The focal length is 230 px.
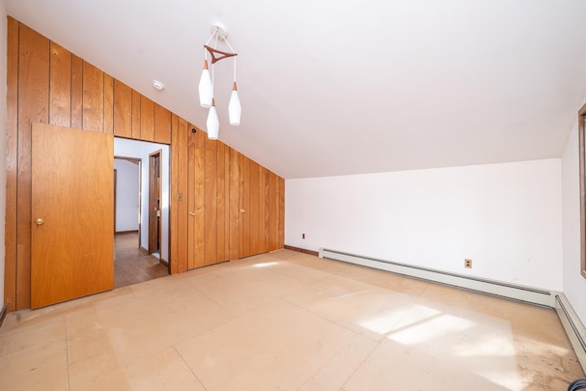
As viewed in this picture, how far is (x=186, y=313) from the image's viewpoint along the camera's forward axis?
231 cm

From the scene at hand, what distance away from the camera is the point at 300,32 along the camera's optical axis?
1.78 metres

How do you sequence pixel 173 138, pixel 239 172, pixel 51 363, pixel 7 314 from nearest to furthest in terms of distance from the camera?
1. pixel 51 363
2. pixel 7 314
3. pixel 173 138
4. pixel 239 172

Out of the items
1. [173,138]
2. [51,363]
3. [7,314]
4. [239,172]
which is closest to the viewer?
[51,363]

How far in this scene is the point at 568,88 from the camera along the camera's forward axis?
169 centimetres

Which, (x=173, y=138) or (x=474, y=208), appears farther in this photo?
(x=173, y=138)

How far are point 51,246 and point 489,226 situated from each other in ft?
16.2

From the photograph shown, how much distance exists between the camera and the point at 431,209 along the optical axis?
126 inches

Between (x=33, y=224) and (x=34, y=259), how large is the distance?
355mm

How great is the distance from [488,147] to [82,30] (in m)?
4.36

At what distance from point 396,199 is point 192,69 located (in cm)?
318

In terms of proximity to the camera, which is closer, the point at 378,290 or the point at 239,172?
the point at 378,290

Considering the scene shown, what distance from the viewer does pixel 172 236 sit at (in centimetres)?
347

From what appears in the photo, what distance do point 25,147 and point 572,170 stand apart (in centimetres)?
526

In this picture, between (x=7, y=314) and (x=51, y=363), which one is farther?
(x=7, y=314)

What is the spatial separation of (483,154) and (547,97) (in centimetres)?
92

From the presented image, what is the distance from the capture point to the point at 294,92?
2408mm

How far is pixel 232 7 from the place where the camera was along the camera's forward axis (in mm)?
1723

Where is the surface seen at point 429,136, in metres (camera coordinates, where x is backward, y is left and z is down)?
(-2.57, -1.53, -0.66)

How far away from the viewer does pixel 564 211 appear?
7.64 ft

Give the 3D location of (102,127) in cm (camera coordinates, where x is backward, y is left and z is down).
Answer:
(-282, 230, -82)

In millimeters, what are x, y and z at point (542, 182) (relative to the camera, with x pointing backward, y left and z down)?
(-2491, -2726, -139)

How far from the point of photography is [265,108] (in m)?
2.82
